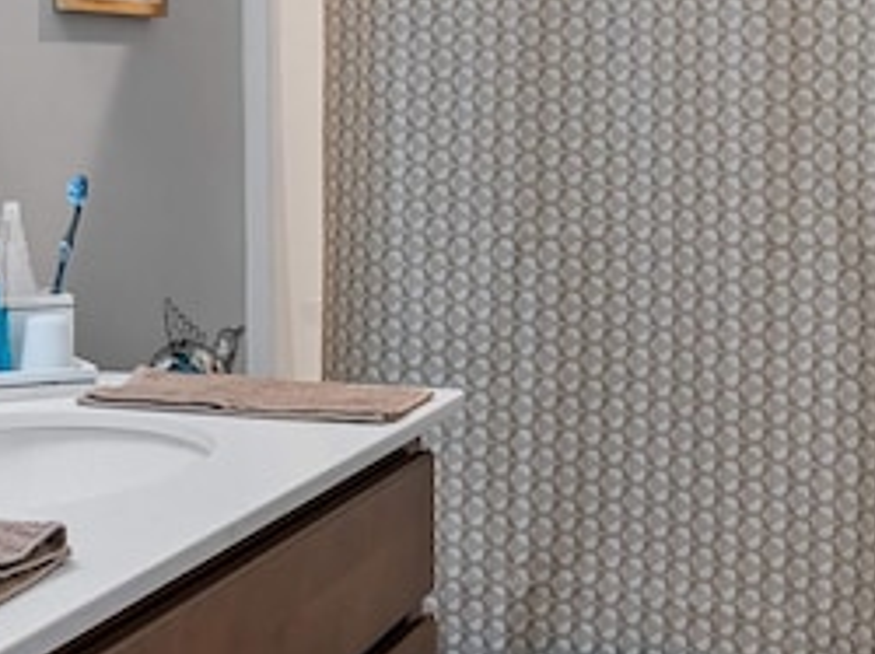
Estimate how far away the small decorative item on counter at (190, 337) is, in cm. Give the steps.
Edge pixels: (162, 331), (241, 349)
True size ~ 11.2 cm
Size in pixels = sqrt((241 - 162)**2 + (349 - 331)**2) = 81 px
Focal length ~ 1580 px
Distance from the camera = focal length * true size / size in pixels = 1580 * 11.2 / 81 = 218.5 cm
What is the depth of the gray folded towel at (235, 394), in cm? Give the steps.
Edge pixels: (92, 387), (422, 407)
True size ~ 30.6 cm
Size in pixels = sqrt((422 - 92)**2 + (407 - 387)**2) = 331 px
Distance from the camera = focal length * true size / size in pixels = 1580 * 30.6 / 331 = 146.1 cm
